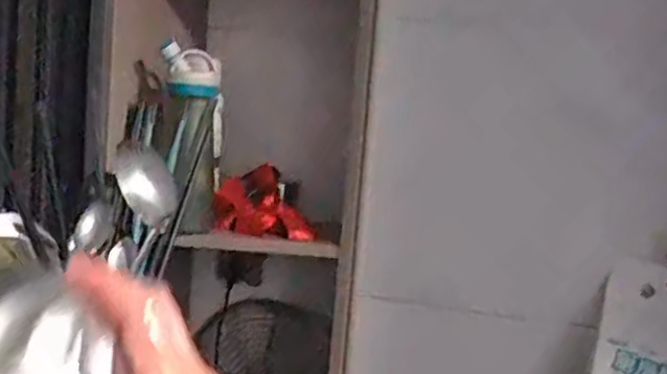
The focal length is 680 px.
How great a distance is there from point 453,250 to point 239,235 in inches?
13.52

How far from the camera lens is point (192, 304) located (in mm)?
1241

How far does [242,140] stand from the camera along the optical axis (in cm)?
148.6

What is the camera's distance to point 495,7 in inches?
25.99

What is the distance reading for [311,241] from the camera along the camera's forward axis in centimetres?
97.9

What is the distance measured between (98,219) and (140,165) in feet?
0.272

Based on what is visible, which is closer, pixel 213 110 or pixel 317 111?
pixel 213 110

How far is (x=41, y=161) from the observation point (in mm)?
975

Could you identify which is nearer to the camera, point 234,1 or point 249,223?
point 249,223

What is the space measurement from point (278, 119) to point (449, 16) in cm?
62.5

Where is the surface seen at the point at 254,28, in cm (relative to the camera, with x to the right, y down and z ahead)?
(-15.1, -30.2, 130.3)

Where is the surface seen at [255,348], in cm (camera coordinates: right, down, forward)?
(-14.3, 29.6, 125.0)

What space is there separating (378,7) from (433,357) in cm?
60.9

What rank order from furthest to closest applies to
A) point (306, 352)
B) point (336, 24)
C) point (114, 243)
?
point (306, 352), point (336, 24), point (114, 243)

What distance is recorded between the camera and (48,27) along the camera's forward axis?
941 mm

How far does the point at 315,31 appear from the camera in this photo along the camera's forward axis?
3.728ft

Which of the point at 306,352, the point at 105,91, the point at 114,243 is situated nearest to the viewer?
the point at 114,243

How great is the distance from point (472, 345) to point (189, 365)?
88.3cm

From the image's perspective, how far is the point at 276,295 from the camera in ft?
3.894

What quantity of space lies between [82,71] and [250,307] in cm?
50.6

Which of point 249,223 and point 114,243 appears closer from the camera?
point 114,243

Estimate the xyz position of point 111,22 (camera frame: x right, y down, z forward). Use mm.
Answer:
(-306, -227, 940)

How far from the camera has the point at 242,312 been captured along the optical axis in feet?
4.019
